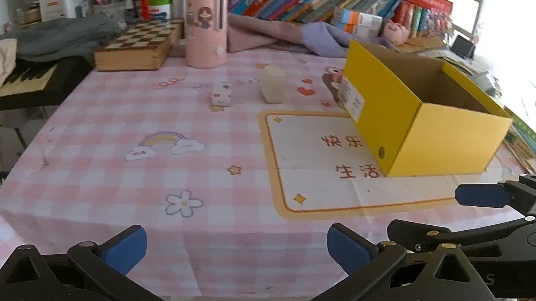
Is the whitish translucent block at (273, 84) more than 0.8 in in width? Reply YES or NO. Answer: YES
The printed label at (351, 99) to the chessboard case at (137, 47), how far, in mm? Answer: About 437 mm.
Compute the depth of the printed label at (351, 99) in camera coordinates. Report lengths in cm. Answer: Its depth is about 44.5 cm.
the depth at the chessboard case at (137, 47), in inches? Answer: Depth: 20.9 in.
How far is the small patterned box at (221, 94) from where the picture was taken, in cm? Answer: 45.0 cm, roughly.
